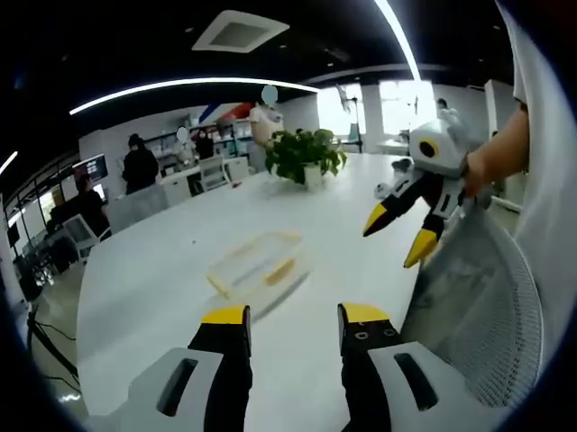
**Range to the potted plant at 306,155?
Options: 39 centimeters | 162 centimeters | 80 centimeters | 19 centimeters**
80 centimeters

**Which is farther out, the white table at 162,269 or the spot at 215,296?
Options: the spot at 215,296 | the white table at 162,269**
the white table at 162,269

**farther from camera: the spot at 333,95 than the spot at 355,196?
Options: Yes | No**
Yes

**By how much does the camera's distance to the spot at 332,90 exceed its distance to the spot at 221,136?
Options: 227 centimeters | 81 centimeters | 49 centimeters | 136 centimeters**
81 centimeters

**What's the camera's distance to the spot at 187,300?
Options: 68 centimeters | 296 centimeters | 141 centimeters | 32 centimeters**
32 centimeters

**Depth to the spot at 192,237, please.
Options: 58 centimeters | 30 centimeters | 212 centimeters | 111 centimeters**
58 centimeters

